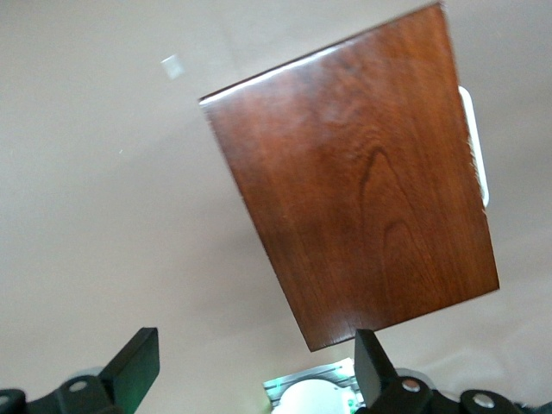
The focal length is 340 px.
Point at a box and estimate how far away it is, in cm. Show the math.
Location: (363, 199)
Edge pixels: (256, 230), (469, 144)
Apparent size = √((469 − 256)² + (230 − 144)²) = 230 px
Real size ≈ 25.2 cm
Depth = focal length × real size / apparent size = 340 × 25.2 / 230 = 37.3 cm
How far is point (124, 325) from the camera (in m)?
0.669
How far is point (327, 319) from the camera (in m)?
0.425
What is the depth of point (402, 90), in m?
0.342
